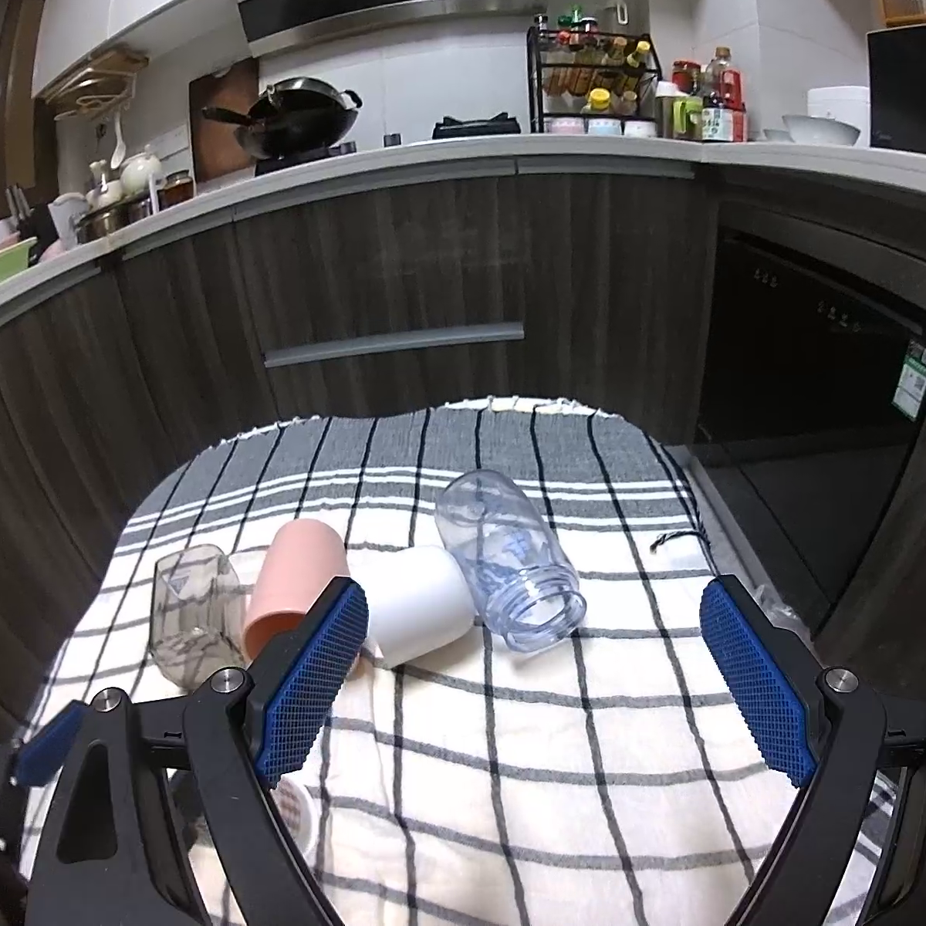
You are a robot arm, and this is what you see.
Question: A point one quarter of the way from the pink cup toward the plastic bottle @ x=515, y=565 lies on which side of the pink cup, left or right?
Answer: right

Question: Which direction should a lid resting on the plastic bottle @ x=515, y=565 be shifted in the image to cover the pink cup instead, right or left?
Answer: left

